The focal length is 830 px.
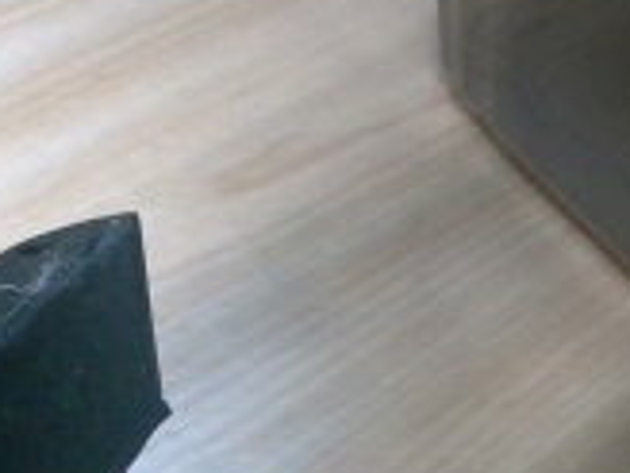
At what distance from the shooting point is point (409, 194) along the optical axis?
0.555 ft

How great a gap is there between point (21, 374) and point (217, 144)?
0.363 feet

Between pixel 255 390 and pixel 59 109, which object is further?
pixel 59 109

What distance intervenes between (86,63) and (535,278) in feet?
0.349

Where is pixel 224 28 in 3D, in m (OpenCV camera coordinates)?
(-0.019, -0.047, 0.194)

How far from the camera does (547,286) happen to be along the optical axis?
15.7 cm

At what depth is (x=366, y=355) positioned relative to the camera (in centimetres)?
15.2

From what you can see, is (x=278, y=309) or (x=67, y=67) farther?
(x=67, y=67)

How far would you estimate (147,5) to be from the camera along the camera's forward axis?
0.650ft

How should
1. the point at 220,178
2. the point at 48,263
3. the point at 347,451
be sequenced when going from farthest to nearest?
the point at 220,178 > the point at 347,451 > the point at 48,263

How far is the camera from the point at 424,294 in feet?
0.518

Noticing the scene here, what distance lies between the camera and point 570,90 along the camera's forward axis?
0.147 meters

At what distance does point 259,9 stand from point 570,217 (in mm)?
87

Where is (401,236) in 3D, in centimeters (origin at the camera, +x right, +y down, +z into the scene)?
(1.7, 0.0, 16.4)

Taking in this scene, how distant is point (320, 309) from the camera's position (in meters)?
0.157

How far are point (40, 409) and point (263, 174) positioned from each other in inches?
4.09

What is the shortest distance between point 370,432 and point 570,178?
6.3 centimetres

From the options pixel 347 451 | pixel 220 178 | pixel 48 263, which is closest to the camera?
pixel 48 263

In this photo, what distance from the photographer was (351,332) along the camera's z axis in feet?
0.507

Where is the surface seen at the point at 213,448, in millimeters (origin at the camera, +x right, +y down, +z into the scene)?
(-16, 35, 146)

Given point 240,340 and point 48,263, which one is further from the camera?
point 240,340

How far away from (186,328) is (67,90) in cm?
6.2

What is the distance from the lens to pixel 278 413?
5.83 inches
